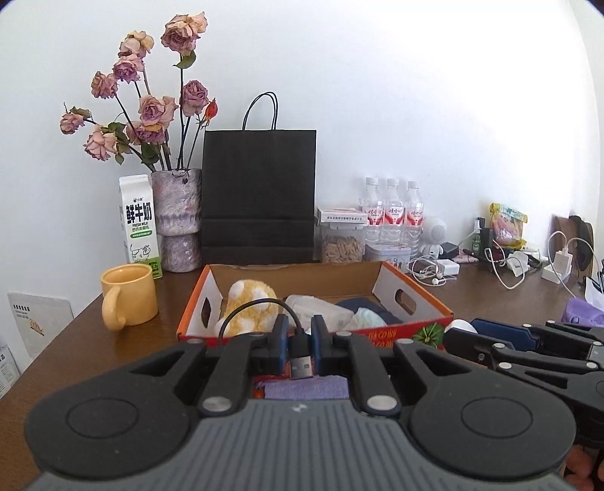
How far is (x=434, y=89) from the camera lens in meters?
0.677

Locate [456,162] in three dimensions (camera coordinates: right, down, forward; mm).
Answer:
(485, -280, 746)

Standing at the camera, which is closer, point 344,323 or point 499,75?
point 344,323

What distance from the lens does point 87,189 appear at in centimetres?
64.6

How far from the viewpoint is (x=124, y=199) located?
50.4 centimetres

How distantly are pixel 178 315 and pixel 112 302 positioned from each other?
12.6 cm

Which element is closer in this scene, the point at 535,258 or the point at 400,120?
the point at 400,120

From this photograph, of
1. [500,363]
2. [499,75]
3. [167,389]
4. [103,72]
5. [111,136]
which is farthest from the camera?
[499,75]

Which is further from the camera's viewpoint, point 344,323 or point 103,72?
point 103,72

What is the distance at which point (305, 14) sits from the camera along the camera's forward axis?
1.909 ft

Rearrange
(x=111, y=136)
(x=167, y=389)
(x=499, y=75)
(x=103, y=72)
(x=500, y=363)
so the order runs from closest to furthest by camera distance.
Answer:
(x=167, y=389) → (x=500, y=363) → (x=111, y=136) → (x=103, y=72) → (x=499, y=75)

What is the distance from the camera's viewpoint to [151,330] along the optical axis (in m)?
0.387

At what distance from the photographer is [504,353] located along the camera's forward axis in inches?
4.71

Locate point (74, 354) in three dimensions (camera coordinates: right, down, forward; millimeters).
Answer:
(-329, 149, 290)

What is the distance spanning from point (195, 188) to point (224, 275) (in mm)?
239

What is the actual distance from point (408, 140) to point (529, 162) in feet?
1.894

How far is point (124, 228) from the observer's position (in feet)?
1.732

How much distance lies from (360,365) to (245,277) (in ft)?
1.415

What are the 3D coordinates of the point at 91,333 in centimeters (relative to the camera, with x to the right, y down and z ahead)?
(-34.0, 13.1, 35.1)

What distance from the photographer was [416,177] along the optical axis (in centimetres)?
74.7

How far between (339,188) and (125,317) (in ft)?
1.932

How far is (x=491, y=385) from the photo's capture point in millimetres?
56

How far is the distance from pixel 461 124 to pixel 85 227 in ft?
3.963
